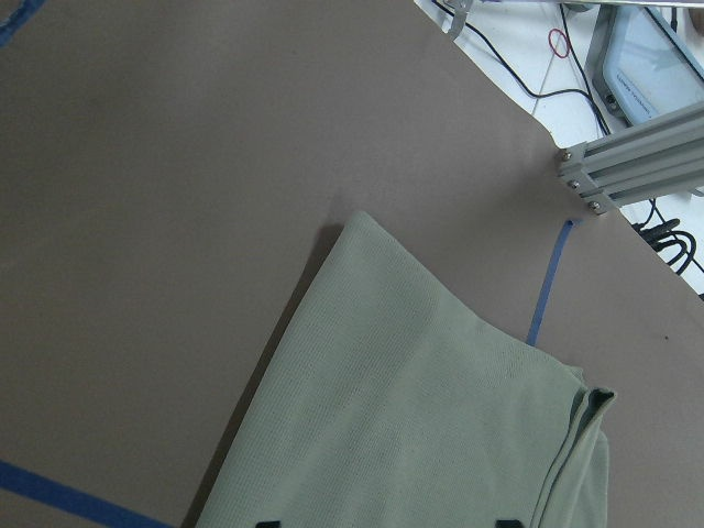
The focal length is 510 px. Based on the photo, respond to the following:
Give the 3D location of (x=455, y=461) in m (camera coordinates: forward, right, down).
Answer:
(0.358, 0.072, 0.136)

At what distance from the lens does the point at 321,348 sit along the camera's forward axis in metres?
0.315

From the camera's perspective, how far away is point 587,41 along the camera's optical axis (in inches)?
28.76

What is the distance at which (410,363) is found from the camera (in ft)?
1.149

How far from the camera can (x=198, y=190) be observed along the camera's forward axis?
0.289m

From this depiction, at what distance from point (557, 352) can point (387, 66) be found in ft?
0.890

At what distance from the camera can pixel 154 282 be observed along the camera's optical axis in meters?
0.269

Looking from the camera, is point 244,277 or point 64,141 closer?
point 64,141

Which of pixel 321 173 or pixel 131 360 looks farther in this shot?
pixel 321 173

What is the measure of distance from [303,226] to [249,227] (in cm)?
3.6

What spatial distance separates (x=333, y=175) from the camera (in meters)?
0.339

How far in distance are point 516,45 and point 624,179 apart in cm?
28.5

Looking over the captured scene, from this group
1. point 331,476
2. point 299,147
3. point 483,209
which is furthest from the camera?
point 483,209

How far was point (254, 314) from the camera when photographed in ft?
0.970

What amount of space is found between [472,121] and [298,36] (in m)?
0.158

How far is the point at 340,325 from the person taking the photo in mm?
325

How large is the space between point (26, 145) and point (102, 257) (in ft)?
0.209

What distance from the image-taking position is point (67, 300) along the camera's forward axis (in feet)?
0.808

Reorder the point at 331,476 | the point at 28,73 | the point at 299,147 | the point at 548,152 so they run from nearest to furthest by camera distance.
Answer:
1. the point at 28,73
2. the point at 331,476
3. the point at 299,147
4. the point at 548,152

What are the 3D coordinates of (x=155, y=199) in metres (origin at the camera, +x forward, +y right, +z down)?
(0.275, -0.106, -0.036)

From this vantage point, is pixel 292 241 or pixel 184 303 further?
pixel 292 241

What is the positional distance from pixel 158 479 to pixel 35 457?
57mm

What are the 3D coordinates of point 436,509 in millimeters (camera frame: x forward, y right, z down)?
(343, 56, 163)
